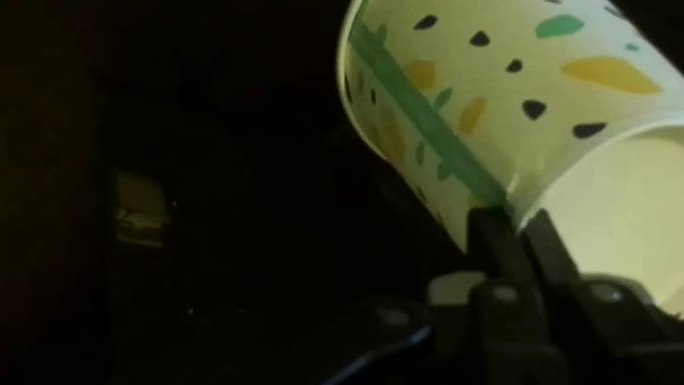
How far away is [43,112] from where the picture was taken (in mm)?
406

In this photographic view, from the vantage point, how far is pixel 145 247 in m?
0.29

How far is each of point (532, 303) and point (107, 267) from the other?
19.0 cm

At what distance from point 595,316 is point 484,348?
0.084 feet

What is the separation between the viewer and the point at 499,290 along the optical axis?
0.406 feet

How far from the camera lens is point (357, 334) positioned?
11.4cm

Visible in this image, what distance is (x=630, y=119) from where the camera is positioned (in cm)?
15.7

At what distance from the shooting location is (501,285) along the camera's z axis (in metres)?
0.13

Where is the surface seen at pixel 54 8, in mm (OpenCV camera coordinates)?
(-136, -88, 377)

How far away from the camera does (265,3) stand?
1.338 ft

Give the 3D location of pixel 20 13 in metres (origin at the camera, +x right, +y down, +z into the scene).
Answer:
(-0.151, -0.084, 0.374)

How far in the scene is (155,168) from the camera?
0.35 meters

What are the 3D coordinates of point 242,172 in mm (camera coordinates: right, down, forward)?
(-48, -10, 386)

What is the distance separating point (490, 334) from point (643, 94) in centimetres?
8.0

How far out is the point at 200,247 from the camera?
0.31m
